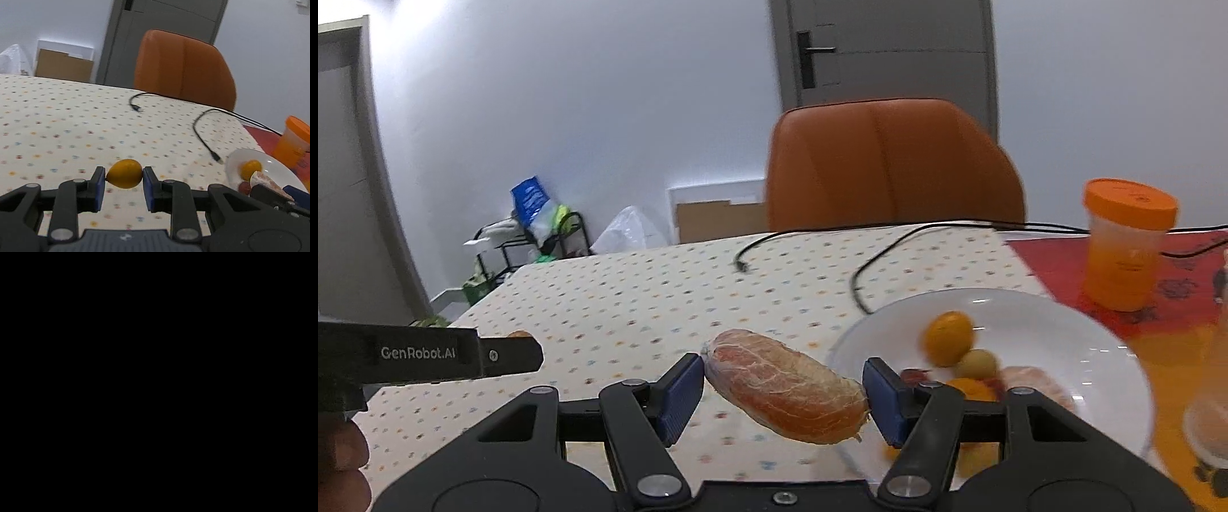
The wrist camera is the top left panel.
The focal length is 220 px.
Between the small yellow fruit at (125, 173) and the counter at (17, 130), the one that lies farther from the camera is the counter.
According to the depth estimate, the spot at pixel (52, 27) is 1.37 m from the camera.
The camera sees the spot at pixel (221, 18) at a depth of 1.59 m.
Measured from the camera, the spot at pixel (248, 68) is 1.30 m away.
